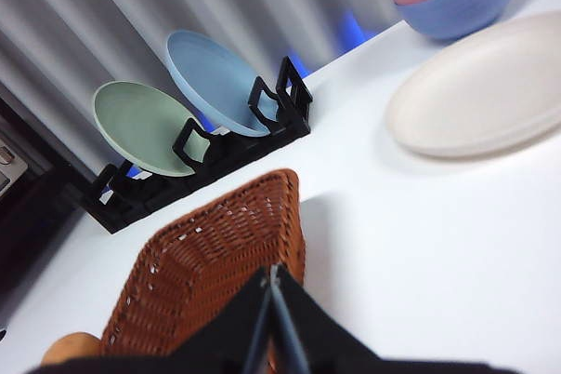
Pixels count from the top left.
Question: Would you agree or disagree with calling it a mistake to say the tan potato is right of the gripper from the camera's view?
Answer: agree

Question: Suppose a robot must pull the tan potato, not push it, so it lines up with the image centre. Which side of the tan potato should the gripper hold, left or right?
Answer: right

